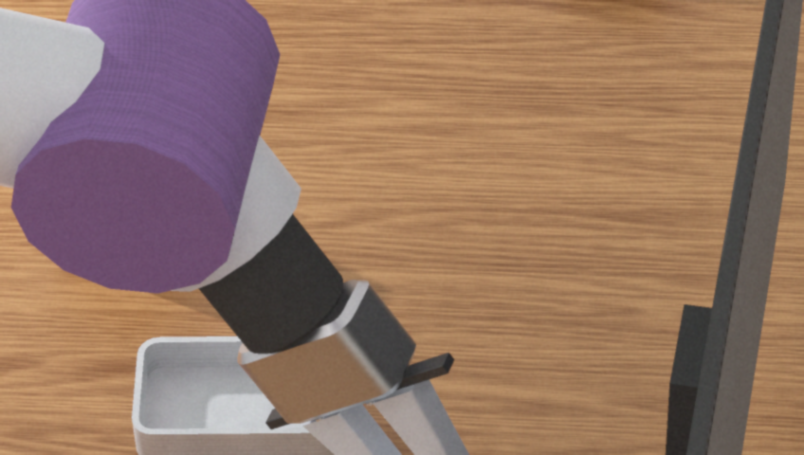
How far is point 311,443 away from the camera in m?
1.916

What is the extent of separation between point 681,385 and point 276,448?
1.284 feet

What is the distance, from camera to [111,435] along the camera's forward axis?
6.388 ft

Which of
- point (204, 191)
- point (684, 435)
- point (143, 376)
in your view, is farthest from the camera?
point (143, 376)

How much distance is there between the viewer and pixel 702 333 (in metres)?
1.626

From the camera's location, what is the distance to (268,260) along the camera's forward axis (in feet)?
4.947

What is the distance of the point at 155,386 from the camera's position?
6.459 ft

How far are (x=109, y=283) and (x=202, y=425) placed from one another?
0.455m

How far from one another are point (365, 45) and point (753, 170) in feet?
2.451

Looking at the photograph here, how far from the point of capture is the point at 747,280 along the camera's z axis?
1.550 meters

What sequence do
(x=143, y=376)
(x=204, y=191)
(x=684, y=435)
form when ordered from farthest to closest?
(x=143, y=376), (x=684, y=435), (x=204, y=191)

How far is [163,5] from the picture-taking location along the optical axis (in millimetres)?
1484

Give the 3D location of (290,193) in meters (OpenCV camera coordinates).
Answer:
(-0.054, -0.016, 1.509)

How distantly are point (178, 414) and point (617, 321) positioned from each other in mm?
290

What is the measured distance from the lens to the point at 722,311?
139.9 centimetres

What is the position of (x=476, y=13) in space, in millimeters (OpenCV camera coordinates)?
(53, -152, 2191)

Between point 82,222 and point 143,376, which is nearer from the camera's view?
point 82,222

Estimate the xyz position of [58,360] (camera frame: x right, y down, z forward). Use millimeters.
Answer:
(-222, 86, 1989)

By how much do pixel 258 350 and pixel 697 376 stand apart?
0.237 metres

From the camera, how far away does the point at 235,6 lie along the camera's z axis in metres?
1.502

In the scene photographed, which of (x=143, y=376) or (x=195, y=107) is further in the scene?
(x=143, y=376)

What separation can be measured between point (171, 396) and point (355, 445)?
15.64 inches

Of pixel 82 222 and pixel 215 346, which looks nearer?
pixel 82 222
